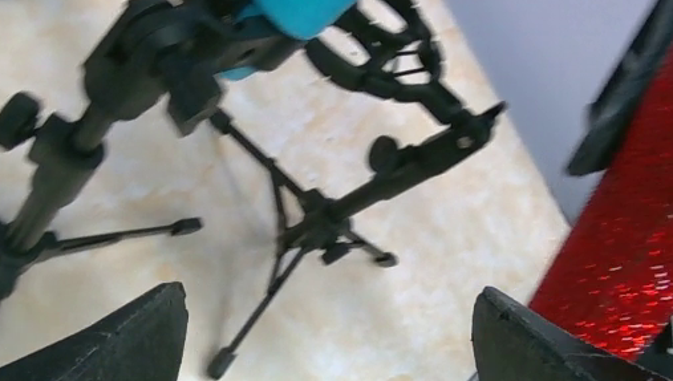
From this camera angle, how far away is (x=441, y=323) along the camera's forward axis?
51.5 cm

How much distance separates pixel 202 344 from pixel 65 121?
8.16 inches

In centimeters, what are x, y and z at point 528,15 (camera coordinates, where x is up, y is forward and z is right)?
(22.4, 75.7, 24.7)

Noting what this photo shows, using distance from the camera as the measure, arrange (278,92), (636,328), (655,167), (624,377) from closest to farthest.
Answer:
(624,377)
(655,167)
(636,328)
(278,92)

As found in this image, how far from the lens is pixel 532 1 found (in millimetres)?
749

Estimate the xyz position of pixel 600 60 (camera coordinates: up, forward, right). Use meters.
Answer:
(0.159, 0.720, 0.324)

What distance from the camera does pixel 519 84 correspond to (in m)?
0.79

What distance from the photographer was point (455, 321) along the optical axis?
1.732 feet

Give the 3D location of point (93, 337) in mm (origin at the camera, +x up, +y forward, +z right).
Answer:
(-27, 102, -45)

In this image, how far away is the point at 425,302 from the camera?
513 millimetres

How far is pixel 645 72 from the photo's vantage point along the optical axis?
152 millimetres

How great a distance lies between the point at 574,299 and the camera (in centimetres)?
17.2

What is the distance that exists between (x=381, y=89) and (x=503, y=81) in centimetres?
56.7

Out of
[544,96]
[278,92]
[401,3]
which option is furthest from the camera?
[544,96]

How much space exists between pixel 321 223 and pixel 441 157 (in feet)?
0.35

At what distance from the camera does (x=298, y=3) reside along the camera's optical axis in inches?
6.99

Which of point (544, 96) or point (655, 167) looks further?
point (544, 96)

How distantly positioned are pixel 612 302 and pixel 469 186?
46.8 centimetres

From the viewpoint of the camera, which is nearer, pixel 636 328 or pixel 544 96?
pixel 636 328

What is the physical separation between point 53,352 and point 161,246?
0.29 m

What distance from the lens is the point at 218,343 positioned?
373 mm

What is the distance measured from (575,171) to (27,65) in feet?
1.13
